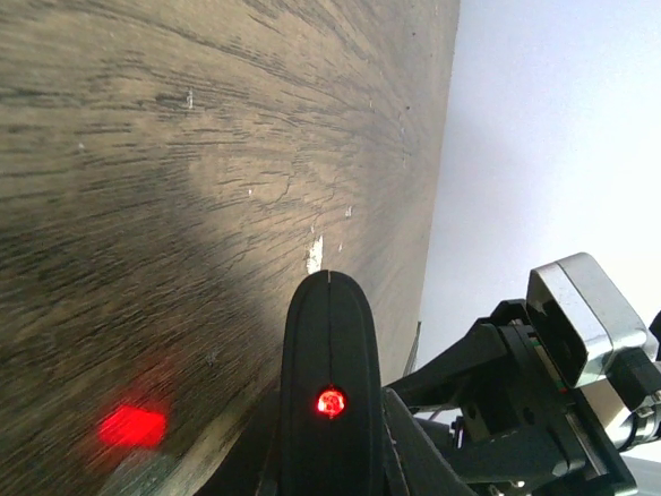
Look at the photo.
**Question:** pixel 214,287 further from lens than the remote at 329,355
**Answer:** yes

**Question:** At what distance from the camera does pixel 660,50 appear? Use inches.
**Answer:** roughly 25.8 in

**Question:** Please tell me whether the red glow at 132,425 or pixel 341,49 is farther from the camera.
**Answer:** pixel 341,49

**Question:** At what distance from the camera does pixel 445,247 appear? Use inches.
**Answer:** roughly 31.1 in

